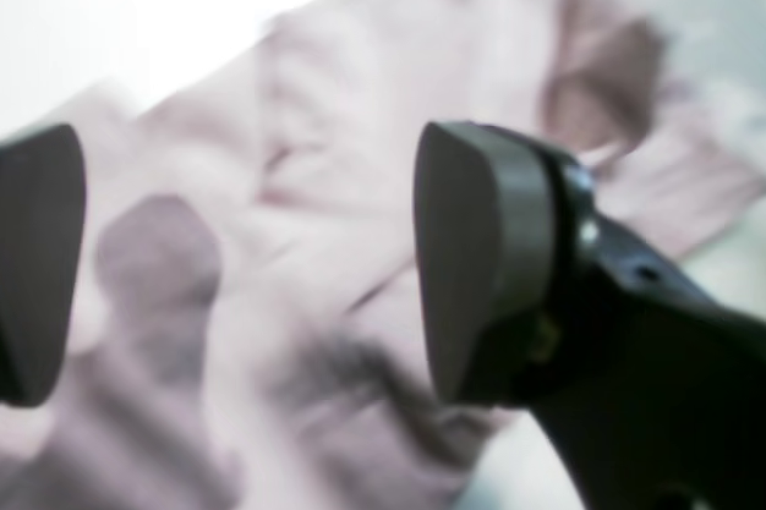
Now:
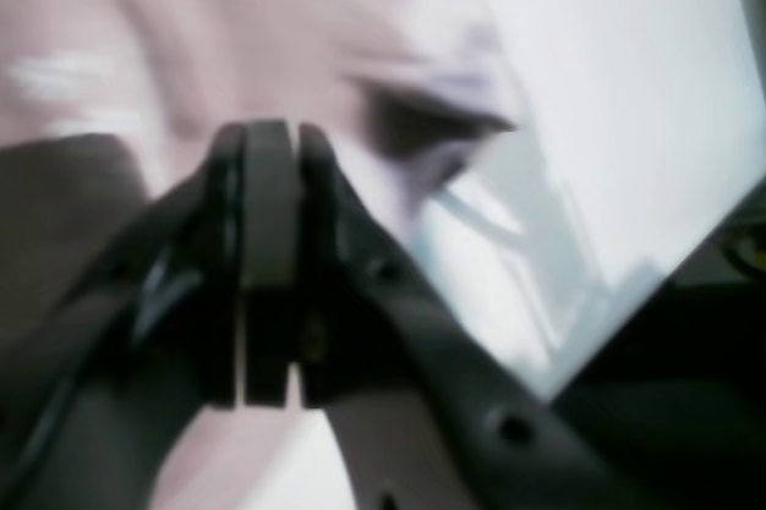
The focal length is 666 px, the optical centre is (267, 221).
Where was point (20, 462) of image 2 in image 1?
on the gripper
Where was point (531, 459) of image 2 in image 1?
on the gripper
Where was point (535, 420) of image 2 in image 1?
on the gripper
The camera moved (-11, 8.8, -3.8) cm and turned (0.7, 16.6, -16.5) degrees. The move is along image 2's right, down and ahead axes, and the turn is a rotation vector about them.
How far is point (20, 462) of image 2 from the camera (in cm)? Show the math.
Same point in image 1: it moves with the camera, so can't triangulate
Estimated depth ≈ 5.7 cm
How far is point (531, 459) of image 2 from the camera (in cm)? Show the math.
Same point in image 1: it moves with the camera, so can't triangulate
Estimated depth ≈ 5.9 cm
